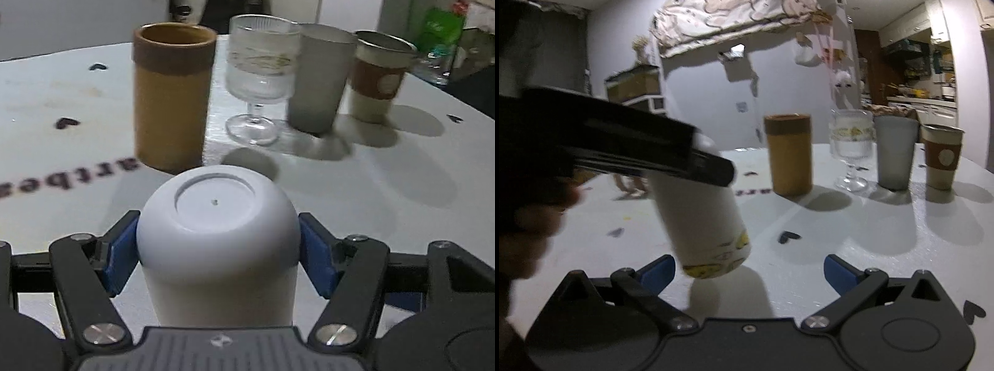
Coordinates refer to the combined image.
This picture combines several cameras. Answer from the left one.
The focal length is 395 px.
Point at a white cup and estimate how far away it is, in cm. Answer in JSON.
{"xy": [218, 249], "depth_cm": 10.7}
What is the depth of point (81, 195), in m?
0.31
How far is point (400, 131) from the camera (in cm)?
46.6
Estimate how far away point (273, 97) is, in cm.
38.6
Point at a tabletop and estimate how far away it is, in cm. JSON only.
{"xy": [406, 165], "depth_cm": 39.6}
